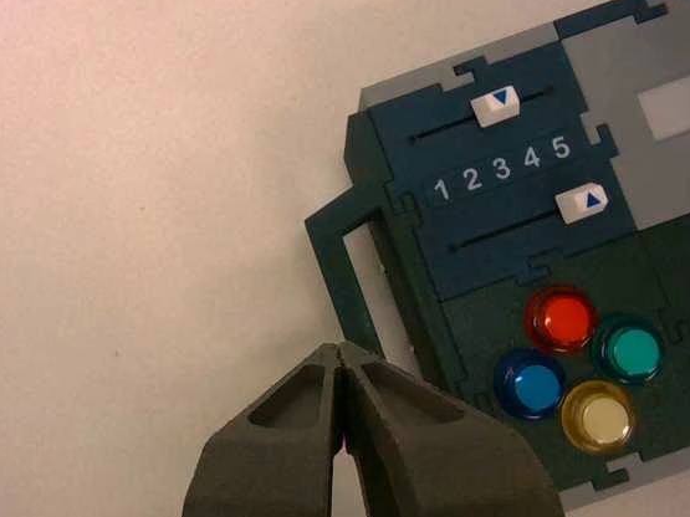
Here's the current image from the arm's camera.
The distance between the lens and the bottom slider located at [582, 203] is 0.25 meters.
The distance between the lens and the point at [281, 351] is 0.34 meters.
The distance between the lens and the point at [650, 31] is 0.27 meters.
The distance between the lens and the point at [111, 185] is 0.34 meters.
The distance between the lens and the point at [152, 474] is 0.33 meters.
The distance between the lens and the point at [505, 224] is 0.26 meters.
